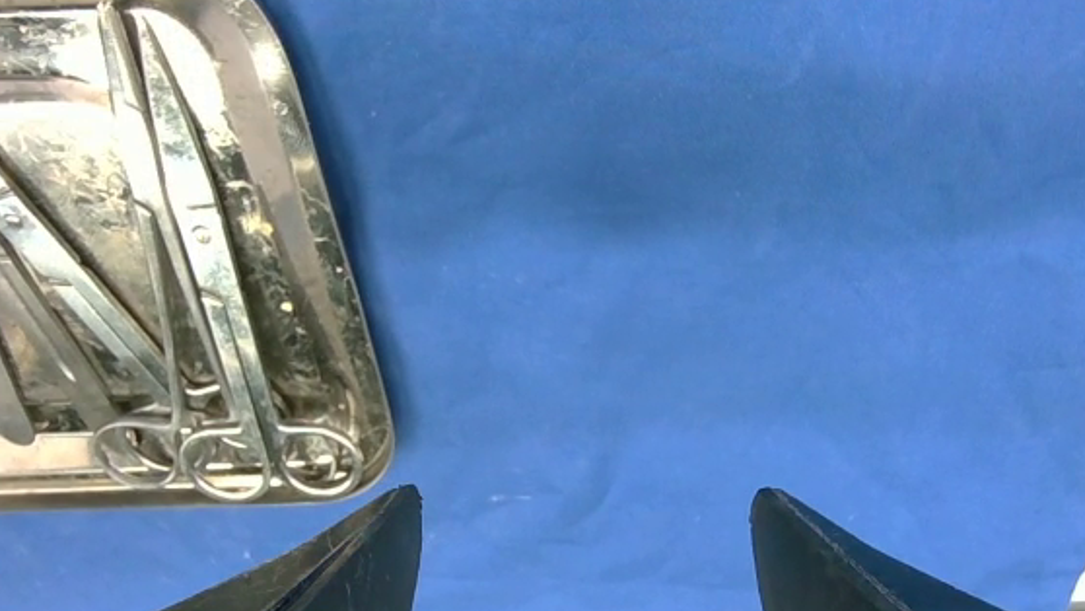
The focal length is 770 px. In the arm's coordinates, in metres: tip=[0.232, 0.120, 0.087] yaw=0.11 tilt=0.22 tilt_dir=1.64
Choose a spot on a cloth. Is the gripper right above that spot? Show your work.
Cloth: pixel (734, 228)
Spot straight below the gripper: (586, 313)
Offset right in the image: about 0.037 m
Offset up in the image: about 0.025 m
Image right, in the arm's axes = (cos(yaw), sin(yaw)) = (cos(0.11), sin(0.11)) = (0.994, 0.110)
Image up, in the arm's axes = (-sin(yaw), cos(yaw)) = (-0.110, 0.994)
Move = offset right * image right + offset up * image up = 0.037 * (0.994, 0.110) + 0.025 * (-0.110, 0.994) = (0.034, 0.029) m
Goal = tip + move = (0.232, 0.120) + (0.034, 0.029) = (0.266, 0.149) m
Distance to move = sqrt(0.034^2 + 0.029^2) = 0.045 m
Lined up (within 0.02 m)? 0.045 >= 0.02, so no
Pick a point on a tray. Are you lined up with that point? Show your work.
Tray: pixel (354, 384)
Spot straight below the gripper: (586, 313)
Offset right in the image: about -0.067 m
Offset up in the image: about -0.022 m
Image right, in the arm's axes = (cos(yaw), sin(yaw)) = (cos(0.11), sin(0.11)) = (0.994, 0.110)
Image up, in the arm's axes = (-sin(yaw), cos(yaw)) = (-0.110, 0.994)
Move = offset right * image right + offset up * image up = -0.067 * (0.994, 0.110) + (-0.022) * (-0.110, 0.994) = (-0.064, -0.029) m
Goal = tip + move = (0.232, 0.120) + (-0.064, -0.029) = (0.168, 0.091) m
Distance to move = sqrt((-0.064)^2 + (-0.029)^2) = 0.070 m
Lined up (within 0.02 m)? 0.070 >= 0.02, so no
